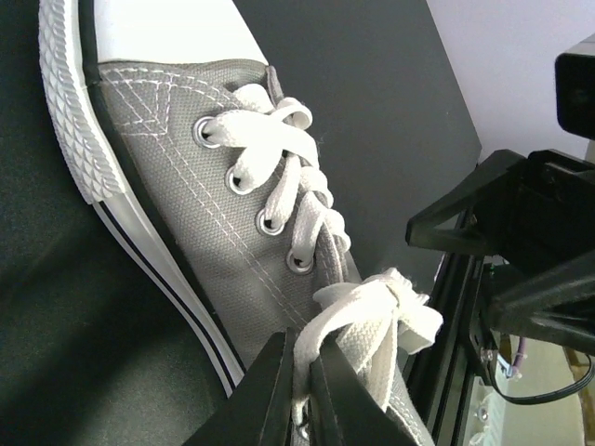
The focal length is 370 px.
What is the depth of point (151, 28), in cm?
10.4
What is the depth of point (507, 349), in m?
0.420
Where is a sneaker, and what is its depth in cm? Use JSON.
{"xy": [189, 150], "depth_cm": 10.2}
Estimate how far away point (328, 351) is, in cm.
8.0
